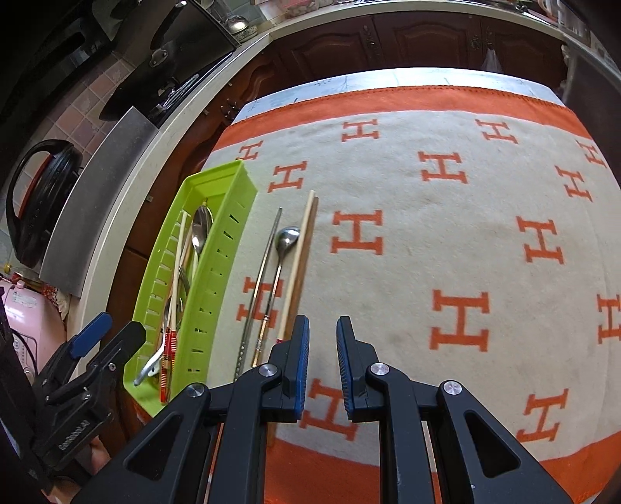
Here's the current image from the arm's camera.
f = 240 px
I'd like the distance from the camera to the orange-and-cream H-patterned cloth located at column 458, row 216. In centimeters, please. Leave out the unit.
18.0
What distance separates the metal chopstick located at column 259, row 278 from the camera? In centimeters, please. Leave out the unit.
22.5
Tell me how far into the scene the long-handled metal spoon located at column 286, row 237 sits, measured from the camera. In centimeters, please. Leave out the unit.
23.0
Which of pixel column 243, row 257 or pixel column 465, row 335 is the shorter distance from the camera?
pixel column 465, row 335
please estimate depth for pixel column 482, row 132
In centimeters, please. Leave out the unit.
20.0
